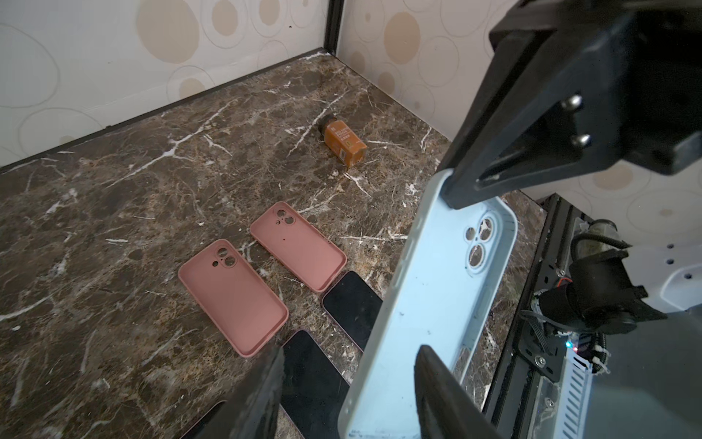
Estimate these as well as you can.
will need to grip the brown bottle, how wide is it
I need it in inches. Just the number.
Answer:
2.1
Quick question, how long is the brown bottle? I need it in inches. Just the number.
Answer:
4.4
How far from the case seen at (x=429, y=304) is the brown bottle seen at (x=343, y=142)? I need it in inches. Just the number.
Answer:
14.9
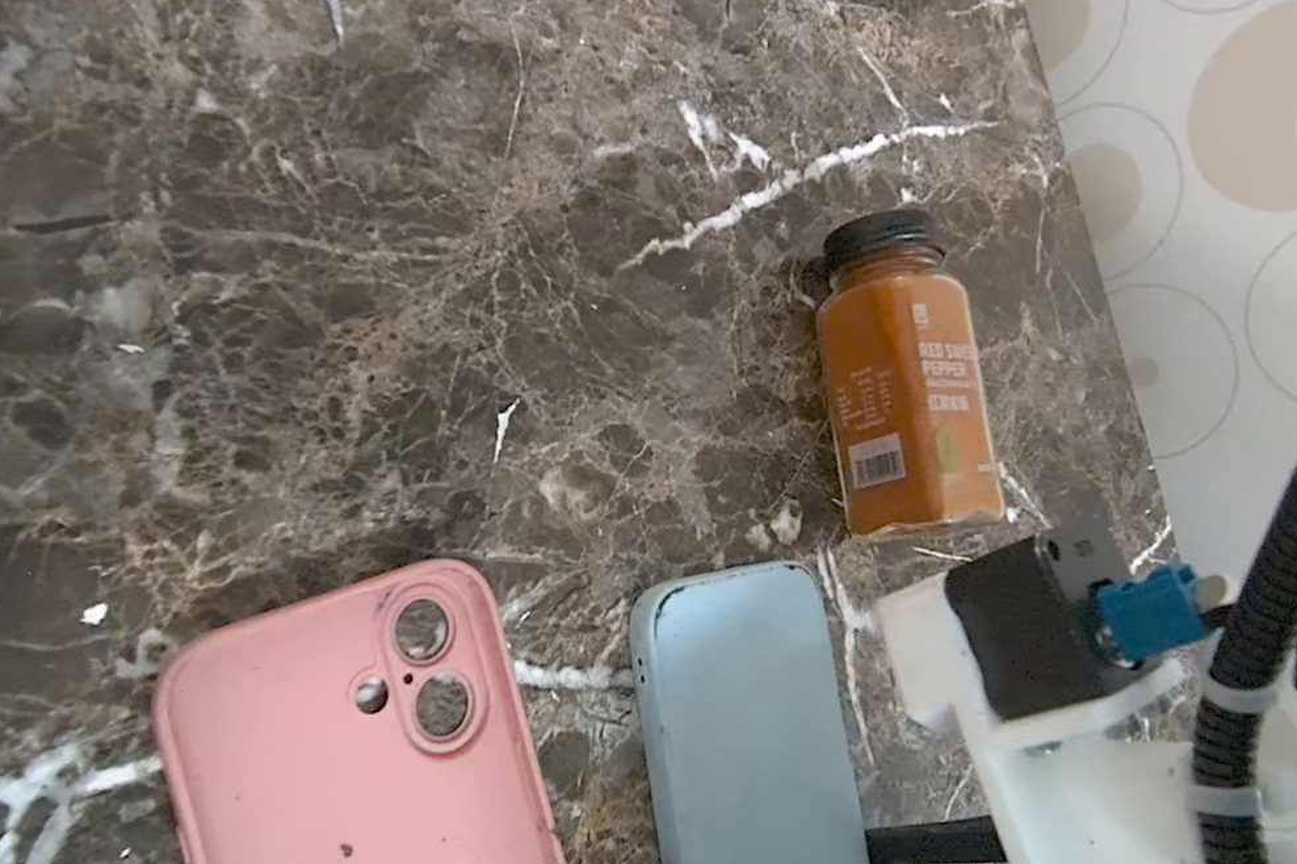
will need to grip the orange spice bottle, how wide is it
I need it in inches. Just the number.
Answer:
2.1
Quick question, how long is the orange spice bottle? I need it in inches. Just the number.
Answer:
4.1
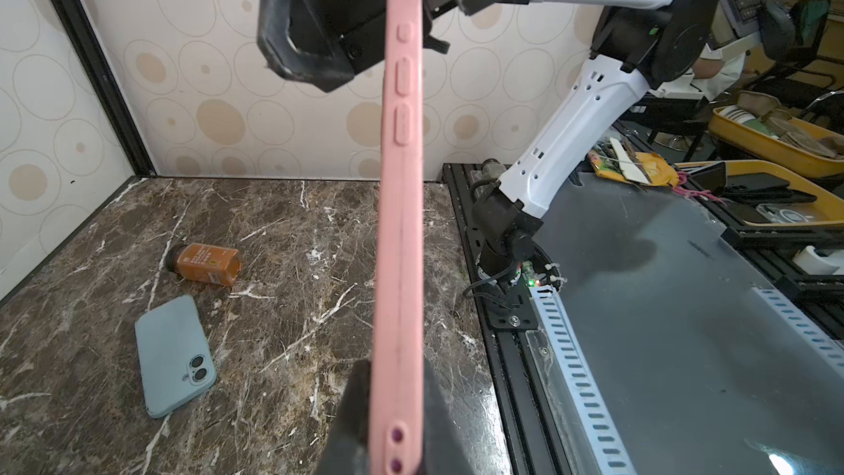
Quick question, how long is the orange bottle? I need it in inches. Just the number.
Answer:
4.5
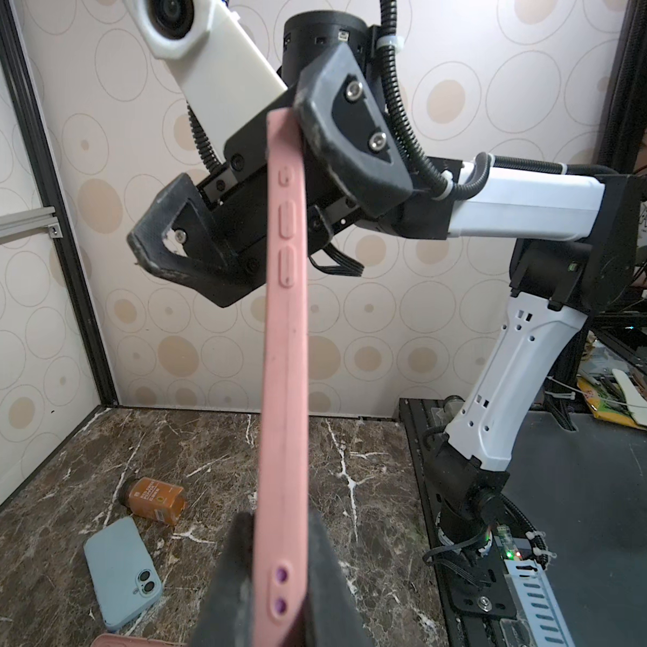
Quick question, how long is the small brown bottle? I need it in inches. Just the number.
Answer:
4.0
